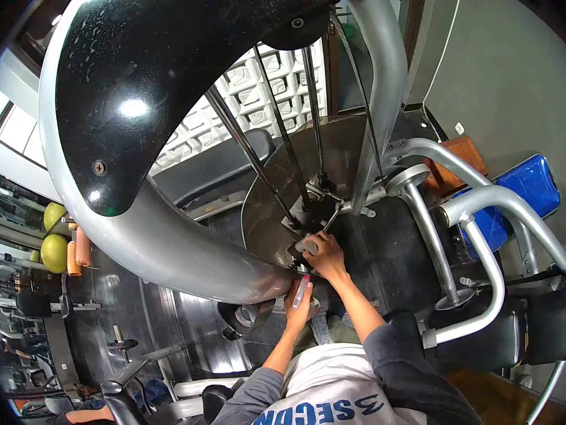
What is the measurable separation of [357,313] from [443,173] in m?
1.12

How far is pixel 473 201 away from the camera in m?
0.32

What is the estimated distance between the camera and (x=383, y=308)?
1166mm

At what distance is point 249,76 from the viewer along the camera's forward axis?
108.5cm

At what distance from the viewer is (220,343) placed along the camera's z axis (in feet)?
4.22

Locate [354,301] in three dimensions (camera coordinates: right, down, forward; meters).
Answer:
(0.158, 0.195, 0.434)

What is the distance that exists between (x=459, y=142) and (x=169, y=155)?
2.13 m

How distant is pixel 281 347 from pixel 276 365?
0.04 m

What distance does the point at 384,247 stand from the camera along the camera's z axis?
130.0 centimetres

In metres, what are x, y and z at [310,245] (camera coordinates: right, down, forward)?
(0.073, 0.087, 0.564)

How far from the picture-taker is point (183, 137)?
4.535 ft

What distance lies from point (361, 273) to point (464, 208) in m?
1.05

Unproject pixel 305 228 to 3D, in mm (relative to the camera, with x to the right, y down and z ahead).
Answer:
(90, 65, 875)

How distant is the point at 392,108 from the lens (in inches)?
19.21

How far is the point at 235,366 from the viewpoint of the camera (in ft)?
4.03

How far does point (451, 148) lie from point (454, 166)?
0.63 m

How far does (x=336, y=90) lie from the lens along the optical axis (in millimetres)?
1364
